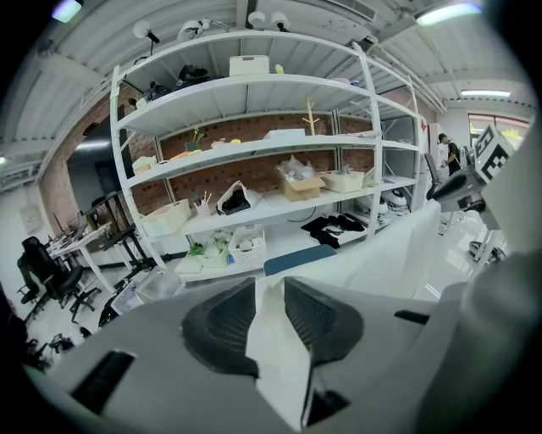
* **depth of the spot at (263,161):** 51in
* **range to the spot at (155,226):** 25in
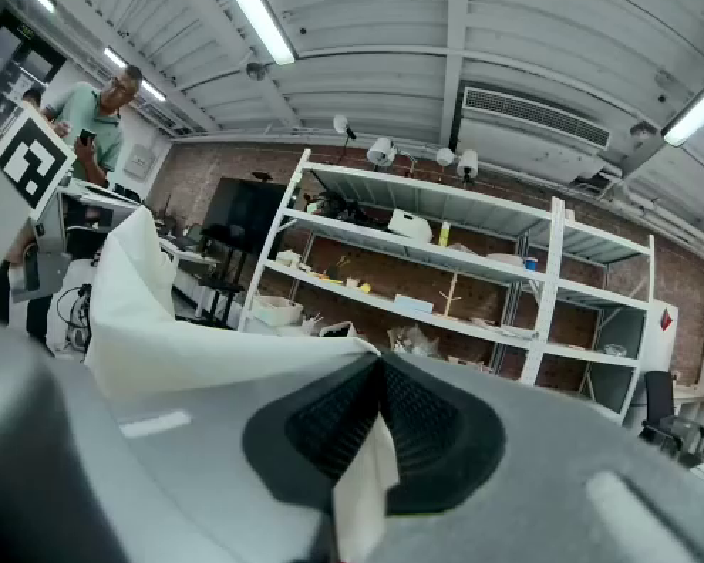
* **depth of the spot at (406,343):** 55in
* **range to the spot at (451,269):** 68in
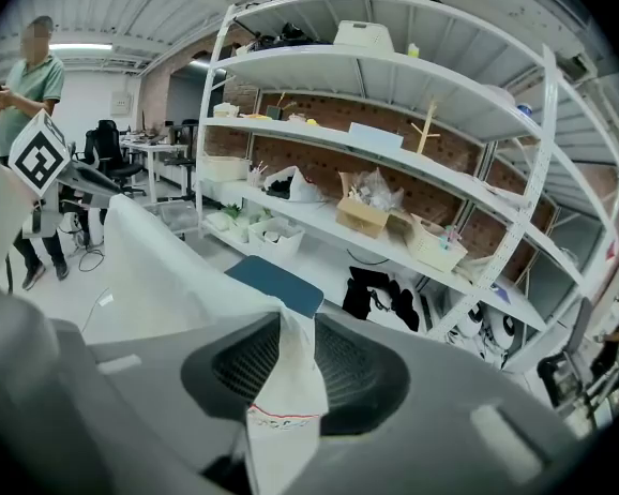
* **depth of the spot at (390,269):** 53in
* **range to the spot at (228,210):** 44in
